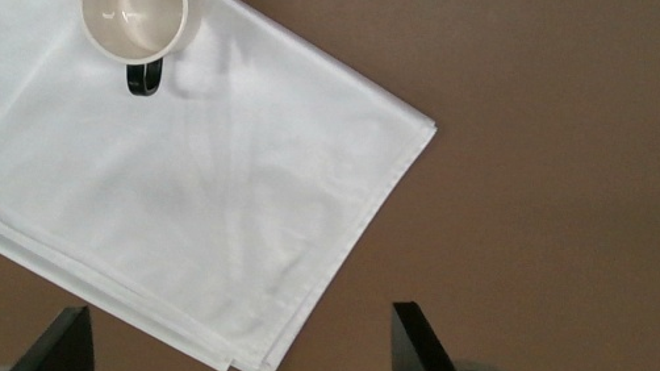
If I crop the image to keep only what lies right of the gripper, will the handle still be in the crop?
no
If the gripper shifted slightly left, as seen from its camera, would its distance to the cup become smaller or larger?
smaller
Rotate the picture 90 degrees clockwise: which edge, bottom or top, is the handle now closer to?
top
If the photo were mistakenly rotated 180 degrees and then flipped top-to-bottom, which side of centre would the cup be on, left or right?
right
